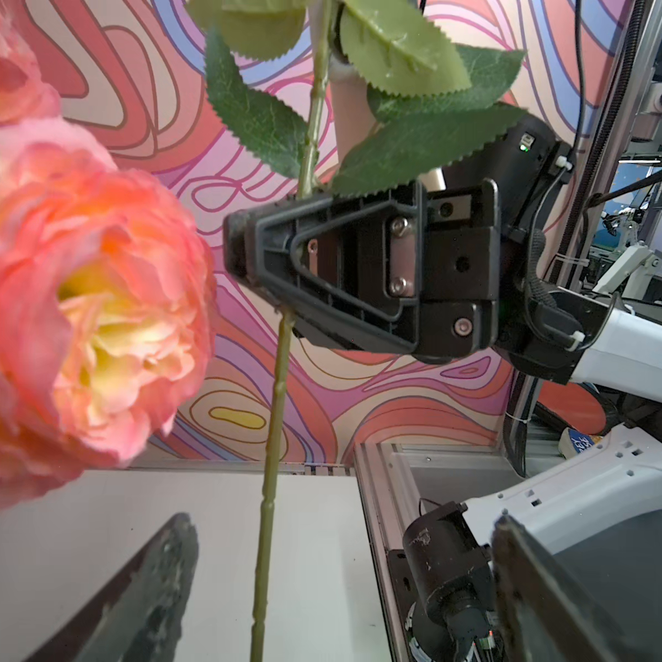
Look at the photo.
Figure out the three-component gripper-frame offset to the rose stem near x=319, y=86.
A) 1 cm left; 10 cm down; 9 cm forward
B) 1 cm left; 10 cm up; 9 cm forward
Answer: B)
